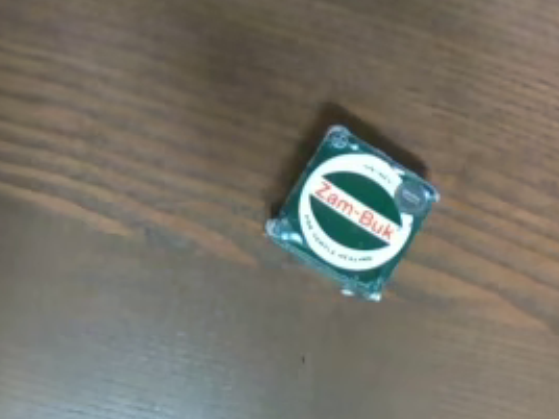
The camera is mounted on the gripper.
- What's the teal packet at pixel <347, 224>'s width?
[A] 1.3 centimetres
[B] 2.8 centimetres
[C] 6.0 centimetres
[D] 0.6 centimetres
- [C]
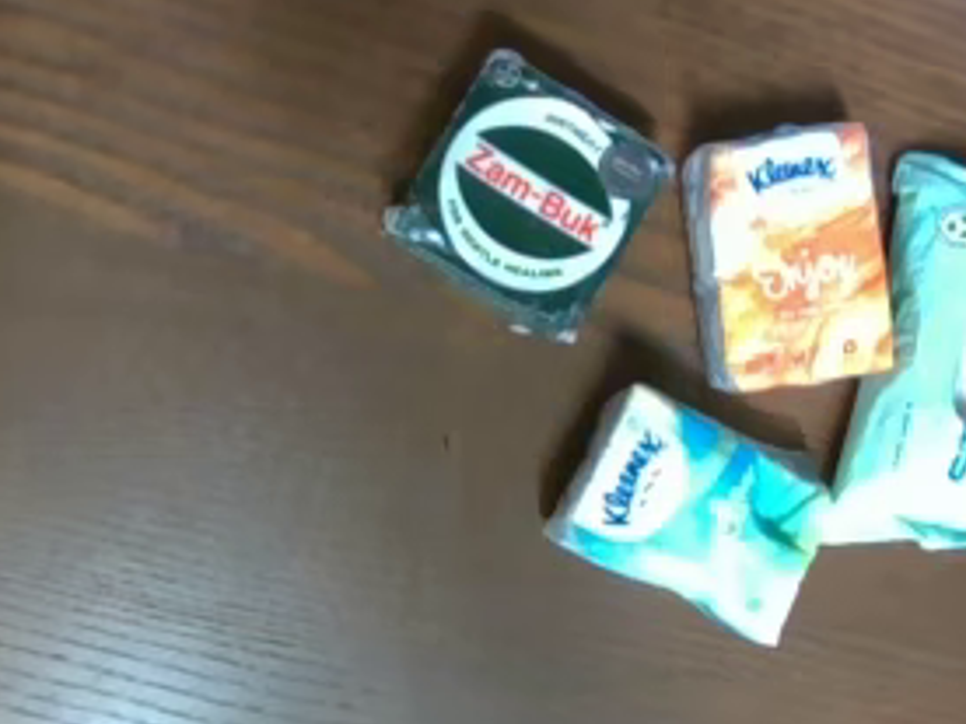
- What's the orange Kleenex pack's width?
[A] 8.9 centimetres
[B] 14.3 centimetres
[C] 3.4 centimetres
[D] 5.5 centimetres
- [D]
